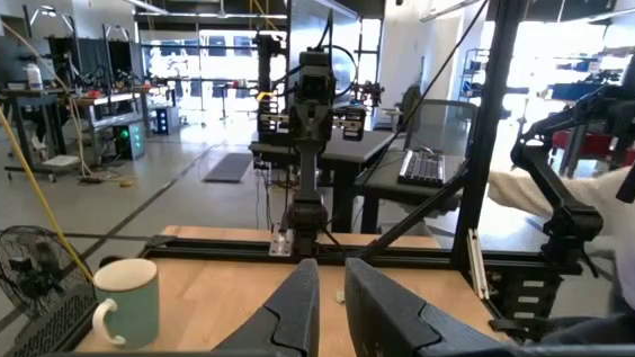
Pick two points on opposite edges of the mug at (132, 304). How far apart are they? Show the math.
Physical size ≈ 8.4 cm
Edge pixels: (99, 304), (158, 304)
Size in pixels = 158 - 99 = 59 px
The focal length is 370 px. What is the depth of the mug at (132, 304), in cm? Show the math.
Depth = focal length · physical size / size in pixels = 370 · 8.4 / 59 = 52.7 cm
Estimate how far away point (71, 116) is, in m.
4.272
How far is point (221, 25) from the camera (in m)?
4.558
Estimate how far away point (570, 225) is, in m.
0.750
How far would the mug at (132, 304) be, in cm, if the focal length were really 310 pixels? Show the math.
Depth = focal length · physical size / size in pixels = 310 · 8.4 / 59 = 44.1 cm
